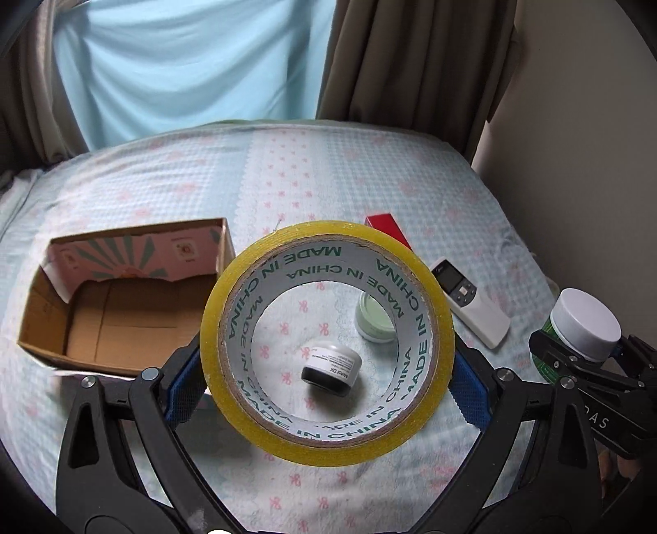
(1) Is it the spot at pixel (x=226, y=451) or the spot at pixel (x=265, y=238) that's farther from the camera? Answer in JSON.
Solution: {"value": "spot at pixel (x=226, y=451)"}
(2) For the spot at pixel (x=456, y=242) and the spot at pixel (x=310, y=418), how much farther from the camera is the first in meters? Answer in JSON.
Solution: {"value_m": 0.175}
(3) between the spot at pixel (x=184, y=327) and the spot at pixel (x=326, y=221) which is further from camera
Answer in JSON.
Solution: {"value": "spot at pixel (x=184, y=327)"}
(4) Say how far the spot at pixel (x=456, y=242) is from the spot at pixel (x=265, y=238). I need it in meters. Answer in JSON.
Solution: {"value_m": 0.389}
